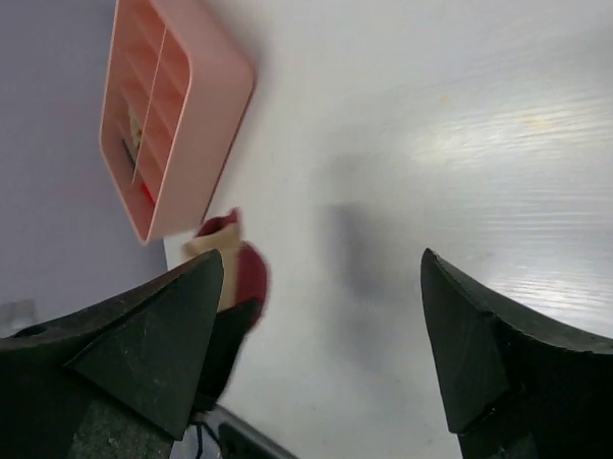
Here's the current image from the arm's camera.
Is the gripper currently to the right of the pink tray at [179, 71], so that it must move left?
yes

In the direction the gripper is pointing, how far off is the pink tray at [179, 71]? Report lengths in cm.
roughly 37.8 centimetres

